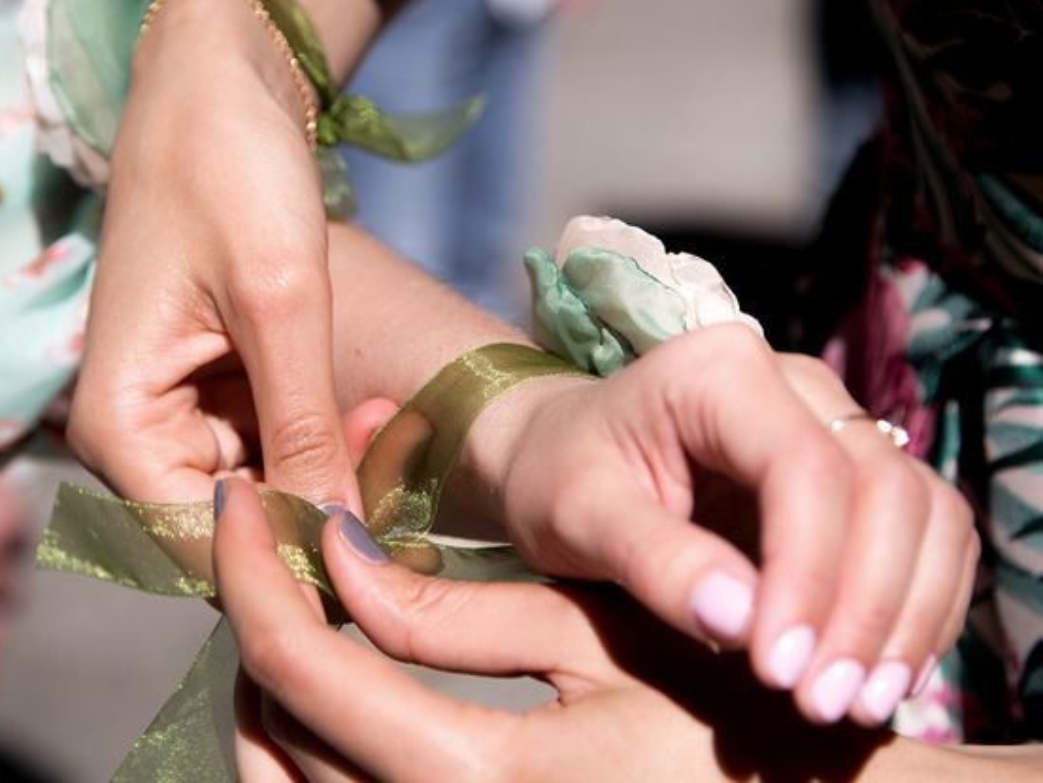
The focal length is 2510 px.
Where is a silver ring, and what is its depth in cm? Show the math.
Position in the image: (879, 425)
Endpoints: (830, 421), (908, 436)
Span in the image = √((908 − 830)² + (436 − 421)²) = 79 px
True span ≈ 1.9 cm
Depth = focal length × true span ÷ span in the image = 2510 × 1.9 ÷ 79 = 60.4 cm
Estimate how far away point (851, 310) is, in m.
0.85
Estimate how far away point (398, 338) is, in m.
0.73
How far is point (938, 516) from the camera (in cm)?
57.4
